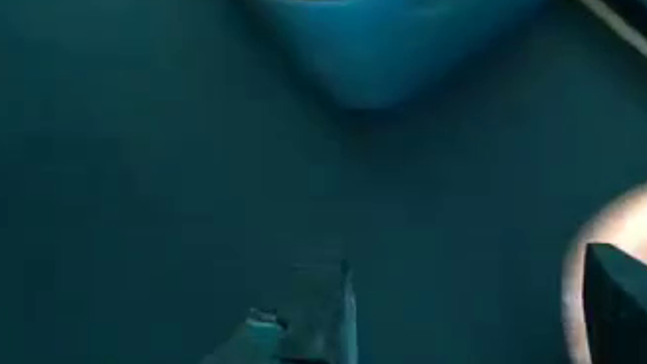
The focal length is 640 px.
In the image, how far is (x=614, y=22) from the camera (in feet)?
0.913

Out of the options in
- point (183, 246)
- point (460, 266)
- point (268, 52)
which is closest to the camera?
point (460, 266)

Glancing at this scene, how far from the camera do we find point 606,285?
0.266 feet

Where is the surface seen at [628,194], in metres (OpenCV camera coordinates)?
(0.122, 0.005, 0.242)

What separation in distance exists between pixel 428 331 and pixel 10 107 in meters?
0.224

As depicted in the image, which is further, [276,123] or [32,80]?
[32,80]

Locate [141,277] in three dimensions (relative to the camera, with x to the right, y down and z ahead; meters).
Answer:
(-0.071, 0.038, 0.274)

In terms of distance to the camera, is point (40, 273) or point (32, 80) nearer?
point (40, 273)

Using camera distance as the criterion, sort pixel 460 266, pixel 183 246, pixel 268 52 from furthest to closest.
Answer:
pixel 268 52 > pixel 183 246 > pixel 460 266

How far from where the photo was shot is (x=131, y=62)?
32.6 cm

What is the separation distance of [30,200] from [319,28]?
0.153m

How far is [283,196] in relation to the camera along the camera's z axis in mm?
275

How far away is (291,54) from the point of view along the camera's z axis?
1.007 ft

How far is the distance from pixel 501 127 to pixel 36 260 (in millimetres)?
201

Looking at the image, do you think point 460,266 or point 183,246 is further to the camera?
point 183,246

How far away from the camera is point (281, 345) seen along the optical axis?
0.071 m

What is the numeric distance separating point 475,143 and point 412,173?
30mm

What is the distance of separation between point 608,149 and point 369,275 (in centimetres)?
11.2

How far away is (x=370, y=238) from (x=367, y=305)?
2.7 centimetres

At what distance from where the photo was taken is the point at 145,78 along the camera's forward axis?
12.58 inches

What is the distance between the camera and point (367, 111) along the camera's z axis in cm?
28.5

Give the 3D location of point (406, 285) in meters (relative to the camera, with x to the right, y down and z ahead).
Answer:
(0.033, 0.040, 0.247)

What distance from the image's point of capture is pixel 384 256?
25.4 centimetres
